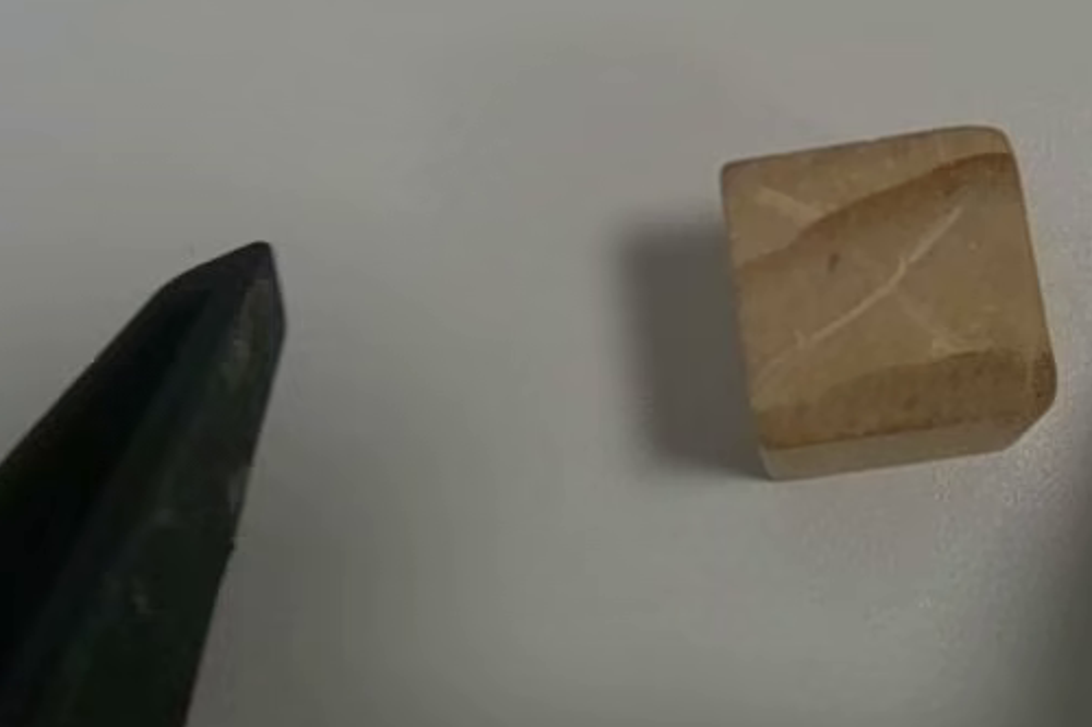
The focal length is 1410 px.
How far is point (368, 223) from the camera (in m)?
0.152
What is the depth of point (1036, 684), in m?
0.133
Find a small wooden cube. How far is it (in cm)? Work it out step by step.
Pixel: (885, 302)
Edges: (736, 326), (1038, 279)
Apparent size = √((1038 − 736)² + (326 − 279)²) = 306 px
Physical size ≈ 2.5 cm
Depth = focal length × physical size ÷ apparent size = 1410 × 2.5 ÷ 306 = 11.5 cm
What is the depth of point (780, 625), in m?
0.138
